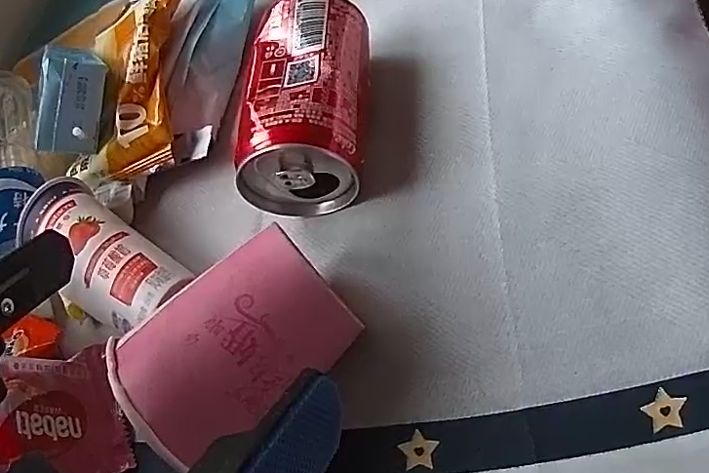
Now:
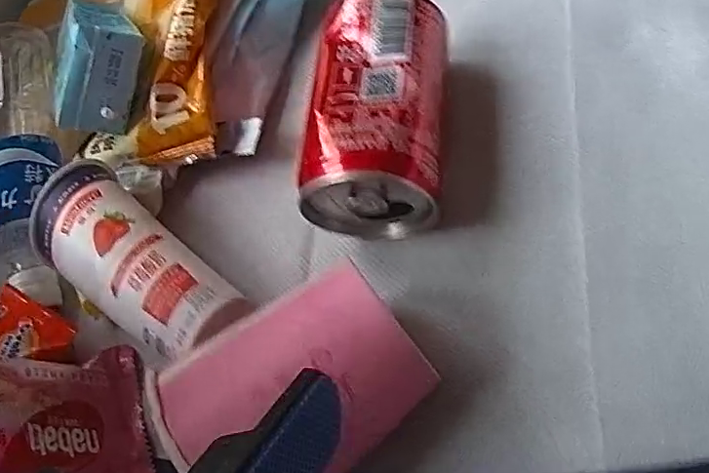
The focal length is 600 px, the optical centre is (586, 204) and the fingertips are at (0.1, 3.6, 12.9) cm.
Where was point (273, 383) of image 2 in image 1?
[207, 334]
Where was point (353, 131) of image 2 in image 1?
[275, 112]
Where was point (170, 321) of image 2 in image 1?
[132, 301]
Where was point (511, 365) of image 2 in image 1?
[434, 315]
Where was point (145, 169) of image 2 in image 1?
[118, 184]
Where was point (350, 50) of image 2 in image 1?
[275, 48]
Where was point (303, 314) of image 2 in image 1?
[233, 273]
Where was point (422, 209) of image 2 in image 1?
[347, 181]
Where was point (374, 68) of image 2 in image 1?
[295, 60]
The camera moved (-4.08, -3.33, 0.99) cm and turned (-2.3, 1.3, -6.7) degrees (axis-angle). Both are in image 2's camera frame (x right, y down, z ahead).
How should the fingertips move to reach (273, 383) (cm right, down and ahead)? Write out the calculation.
Match in image 1: (207, 334)
Lens distortion: too large to triangulate
Estimated depth ≈ 15.6 cm
Right of the camera ≈ -9.3 cm
Down from the camera ≈ 5.4 cm
From the fingertips = (right, down, depth) − fingertips = (-9.3, 5.4, 15.6) − (0.1, 3.6, 12.9) = (-9.4, 1.8, 2.7) cm
Between the fingers? no
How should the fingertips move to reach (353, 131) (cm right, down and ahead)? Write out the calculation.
Match in image 1: (275, 112)
Lens distortion: too large to triangulate
Estimated depth ≈ 20.1 cm
Right of the camera ≈ -8.3 cm
Down from the camera ≈ -2.6 cm
From the fingertips = (right, down, depth) − fingertips = (-8.3, -2.6, 20.1) − (0.1, 3.6, 12.9) = (-8.4, -6.2, 7.2) cm
Between the fingers? no
